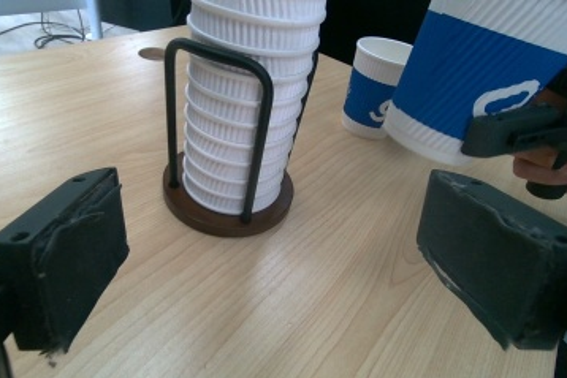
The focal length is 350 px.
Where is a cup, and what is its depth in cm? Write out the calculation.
Location: (369, 97)
Opposite edges: (357, 135), (386, 38)
Apparent span = √((386 − 357)² + (135 − 38)²) = 101 px
Real span ≈ 11.4 cm
Distance from the camera = focal length × real span / apparent span = 350 × 11.4 / 101 = 39.5 cm
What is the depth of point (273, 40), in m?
0.18
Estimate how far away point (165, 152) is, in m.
0.32
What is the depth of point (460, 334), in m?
0.22
